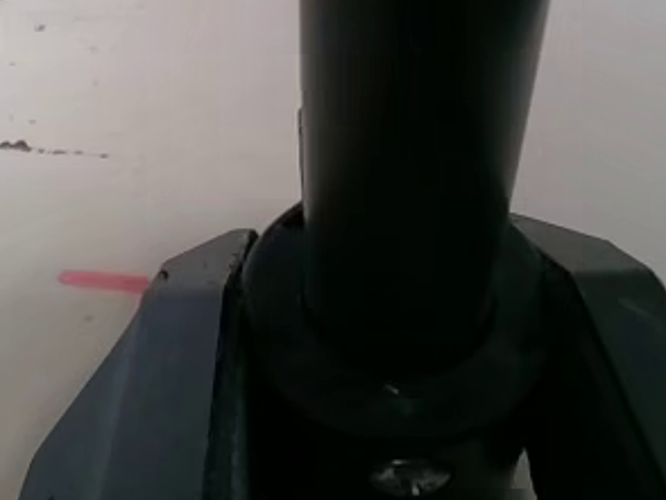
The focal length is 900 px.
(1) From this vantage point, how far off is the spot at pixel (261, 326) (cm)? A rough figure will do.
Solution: 8 centimetres.
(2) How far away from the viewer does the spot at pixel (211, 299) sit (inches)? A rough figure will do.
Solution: 3 inches.
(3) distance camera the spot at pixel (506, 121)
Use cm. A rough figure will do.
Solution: 6 centimetres.
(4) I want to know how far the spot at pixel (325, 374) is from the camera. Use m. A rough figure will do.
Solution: 0.07 metres.
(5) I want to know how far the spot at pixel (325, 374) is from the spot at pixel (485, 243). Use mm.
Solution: 17 millimetres.
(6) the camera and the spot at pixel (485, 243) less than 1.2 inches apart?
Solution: Nope.
